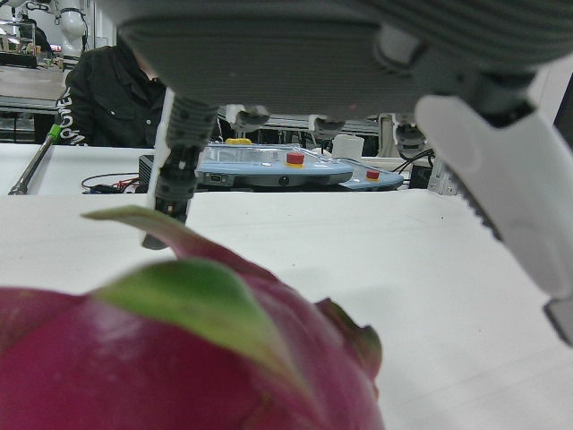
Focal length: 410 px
### Estimate how far from the lens the spot at pixel (406, 202) is. Answer in a sentence.
I'd say 23.8 in.

### What's the camera depth reading for the dragon fruit at (179, 357)? Tell me briefly.
Roughly 3.9 in from the viewpoint.

